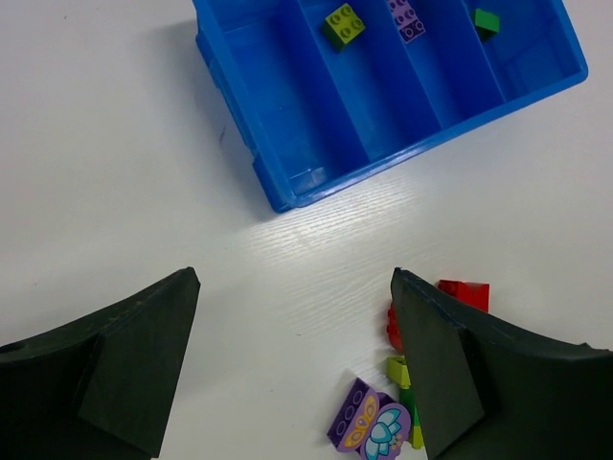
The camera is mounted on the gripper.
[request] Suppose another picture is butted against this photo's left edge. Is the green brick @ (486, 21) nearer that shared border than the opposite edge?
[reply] no
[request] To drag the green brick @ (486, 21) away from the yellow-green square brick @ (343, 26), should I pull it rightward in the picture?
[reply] yes
